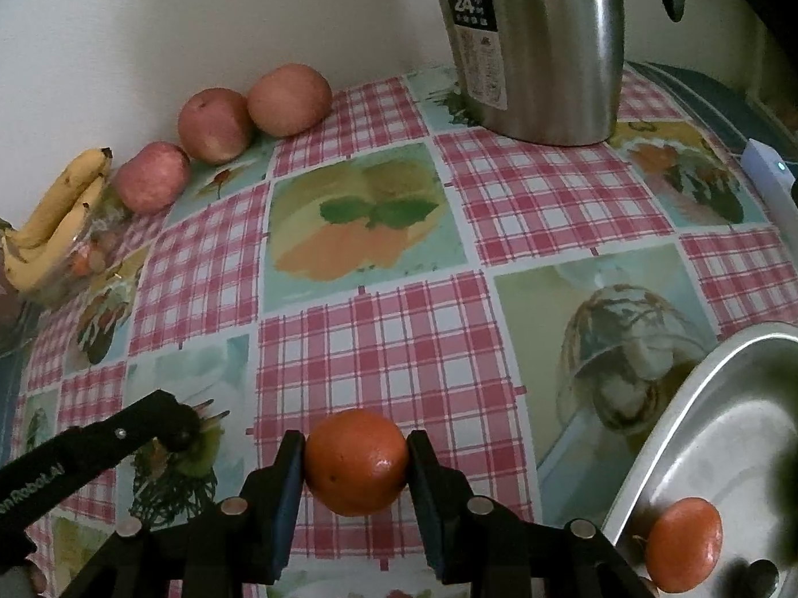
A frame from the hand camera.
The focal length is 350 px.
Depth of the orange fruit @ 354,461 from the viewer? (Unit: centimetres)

Approximately 10.1 cm.

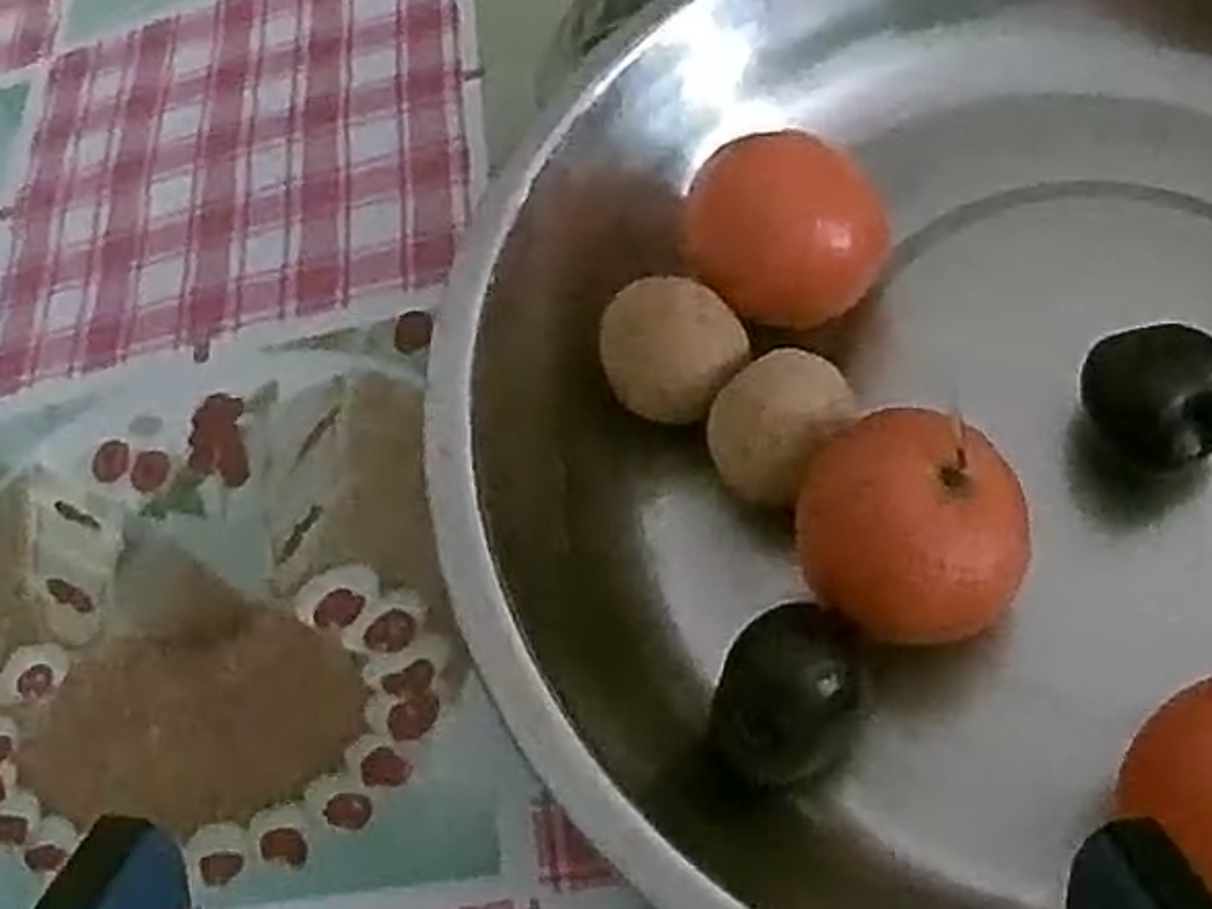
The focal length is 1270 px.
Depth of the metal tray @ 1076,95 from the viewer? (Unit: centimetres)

Approximately 24.7 cm.

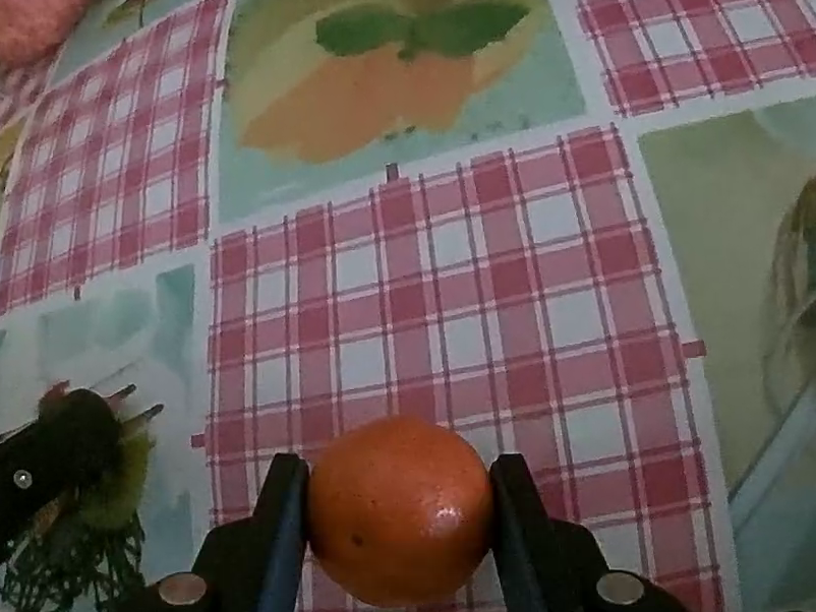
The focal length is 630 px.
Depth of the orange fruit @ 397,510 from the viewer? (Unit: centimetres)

Approximately 10.1 cm.

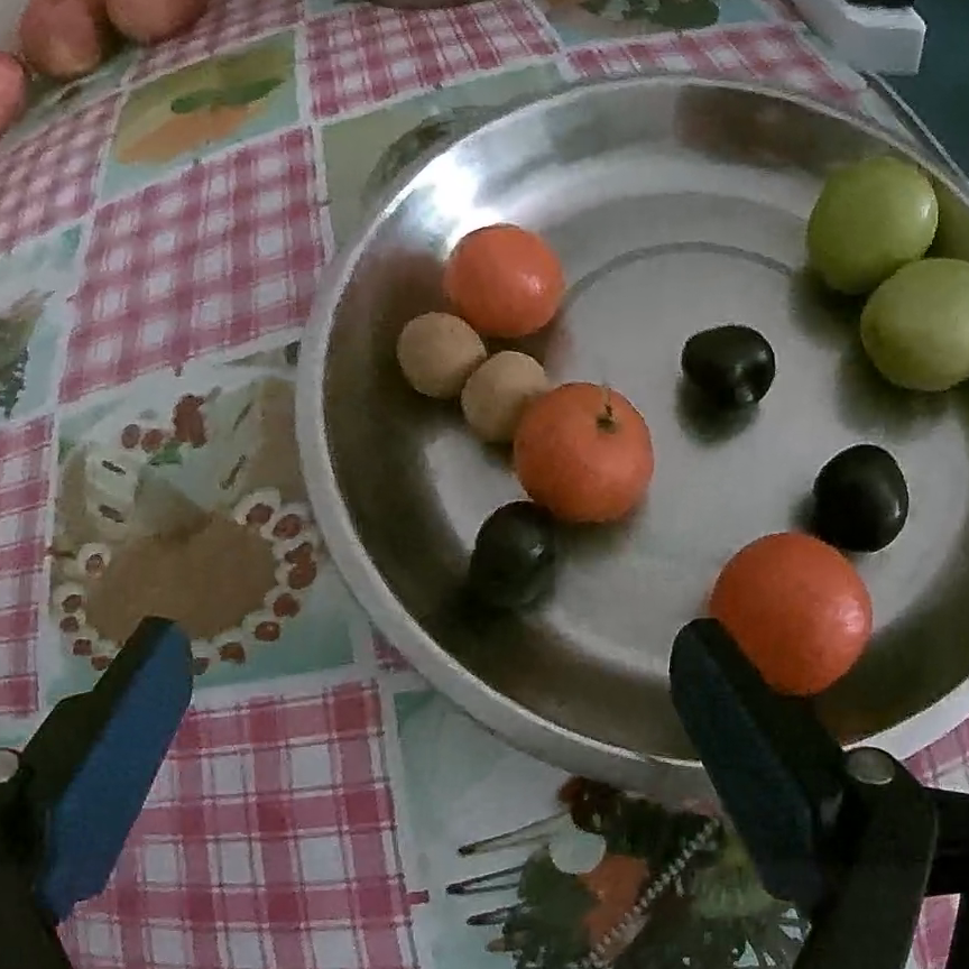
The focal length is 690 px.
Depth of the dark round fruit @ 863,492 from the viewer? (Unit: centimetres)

Approximately 14.9 cm.

